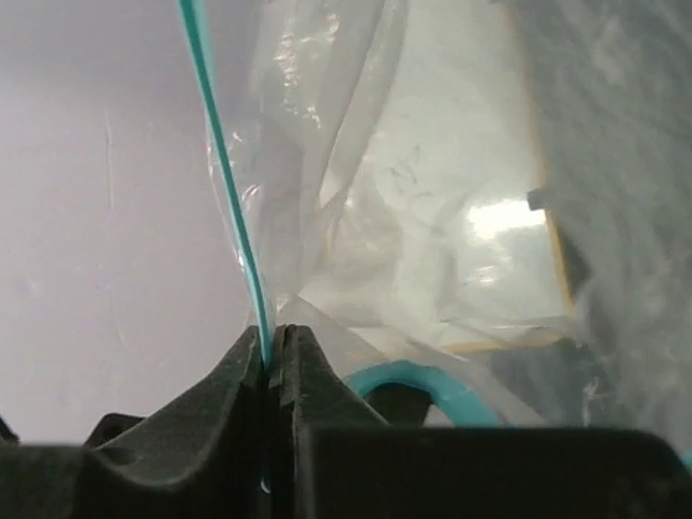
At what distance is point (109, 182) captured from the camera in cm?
59.4

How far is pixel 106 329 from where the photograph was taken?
1.900 ft

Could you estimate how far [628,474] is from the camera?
34 mm

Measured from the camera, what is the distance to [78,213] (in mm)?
584

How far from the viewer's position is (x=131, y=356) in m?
0.582

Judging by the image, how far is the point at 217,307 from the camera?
60.6cm

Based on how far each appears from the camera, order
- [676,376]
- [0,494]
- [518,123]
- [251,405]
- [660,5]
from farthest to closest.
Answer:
[518,123] > [676,376] > [660,5] > [251,405] > [0,494]

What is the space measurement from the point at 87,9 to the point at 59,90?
8.6 centimetres

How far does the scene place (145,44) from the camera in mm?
617

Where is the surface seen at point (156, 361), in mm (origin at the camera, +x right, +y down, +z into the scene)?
(-179, 96, 587)

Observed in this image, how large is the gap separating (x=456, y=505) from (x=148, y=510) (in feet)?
0.094

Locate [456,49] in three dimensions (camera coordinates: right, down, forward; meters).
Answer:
(0.080, -0.154, 0.472)

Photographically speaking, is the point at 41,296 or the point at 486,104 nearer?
the point at 486,104

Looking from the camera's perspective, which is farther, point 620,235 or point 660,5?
point 620,235

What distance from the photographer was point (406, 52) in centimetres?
49.2

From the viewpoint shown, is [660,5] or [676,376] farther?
[676,376]

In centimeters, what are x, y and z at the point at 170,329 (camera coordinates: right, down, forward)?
(-16.7, 6.6, 59.3)

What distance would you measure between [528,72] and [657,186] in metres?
0.122

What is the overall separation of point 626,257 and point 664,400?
0.296 feet

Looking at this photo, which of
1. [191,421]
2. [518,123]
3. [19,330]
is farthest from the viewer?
[19,330]

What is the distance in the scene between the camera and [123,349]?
58.1cm

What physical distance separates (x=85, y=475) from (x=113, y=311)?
1.905ft

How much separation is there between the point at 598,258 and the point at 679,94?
0.373 ft
